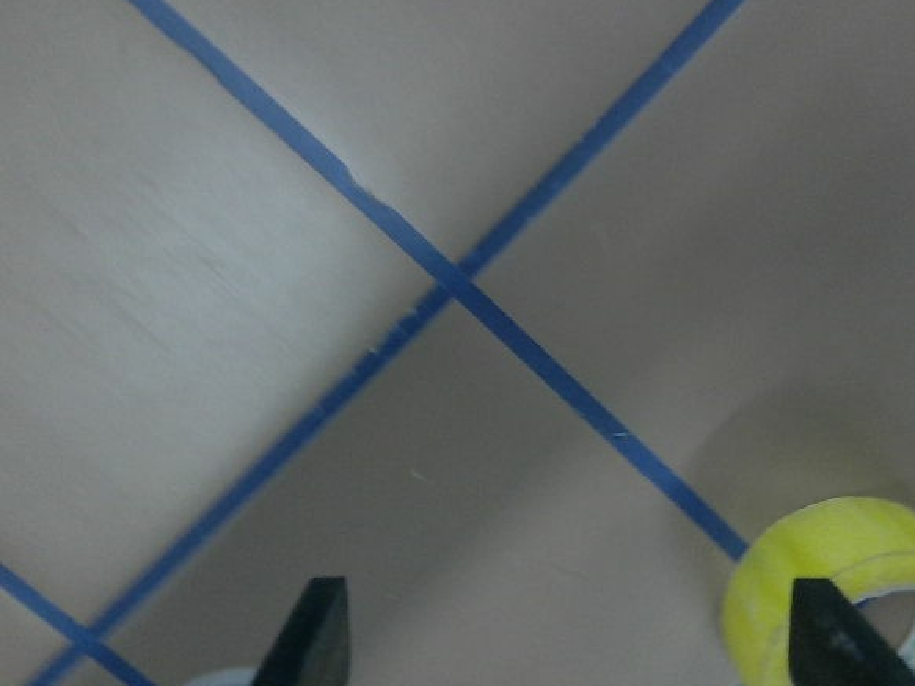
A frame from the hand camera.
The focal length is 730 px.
Q: What advance is still needed to bring the fingertips level with the tape located at [873, 545], in millimeters? Digits only.
A: 125
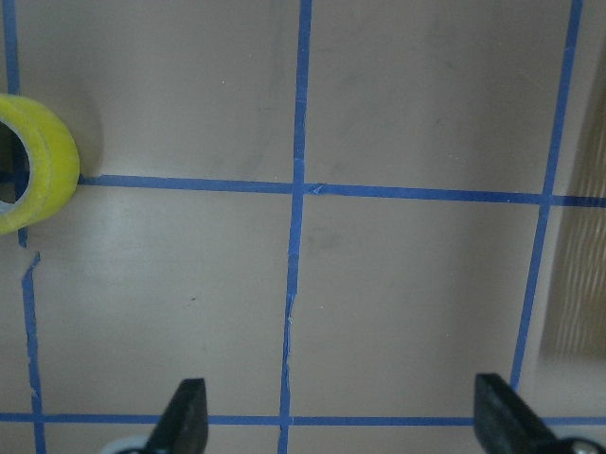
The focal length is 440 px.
Q: What advance is still needed to bring the fingertips level with the tape located at [47, 141], in millimeters? Digits only.
A: 195
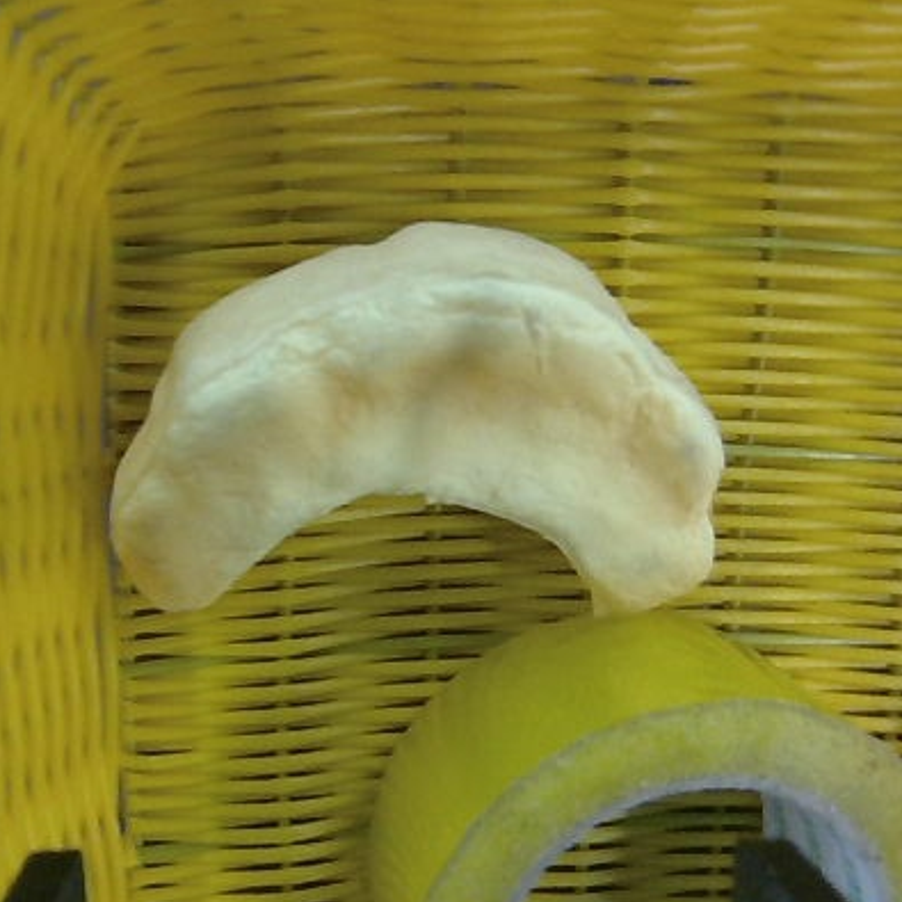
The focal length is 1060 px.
Q: What advance is still needed to bring the fingertips level with the tape, in millimeters? Digits only.
A: 30
